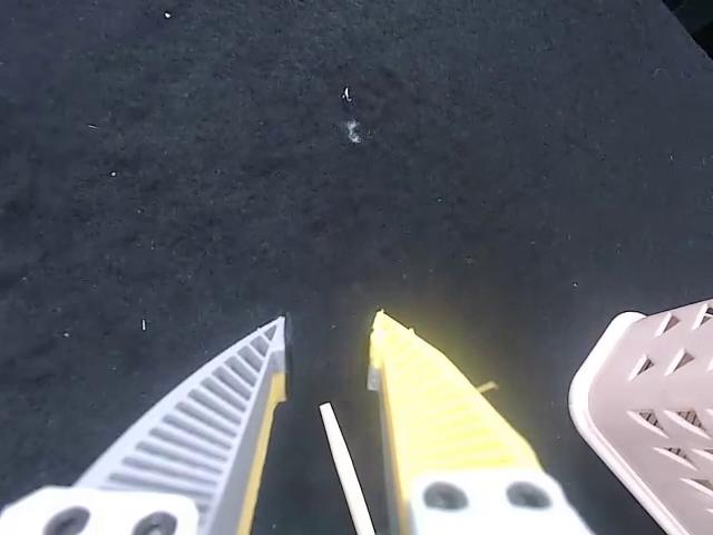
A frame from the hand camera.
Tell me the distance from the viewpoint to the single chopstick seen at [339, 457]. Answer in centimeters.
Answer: 17.8 centimeters
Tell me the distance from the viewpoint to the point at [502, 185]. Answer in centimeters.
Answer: 24.4 centimeters
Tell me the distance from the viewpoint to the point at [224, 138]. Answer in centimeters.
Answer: 20.2 centimeters
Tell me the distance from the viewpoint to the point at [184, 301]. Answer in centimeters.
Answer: 17.7 centimeters
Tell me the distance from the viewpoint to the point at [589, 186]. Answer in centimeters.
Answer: 26.4 centimeters
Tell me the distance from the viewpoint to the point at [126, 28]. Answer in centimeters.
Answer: 20.2 centimeters
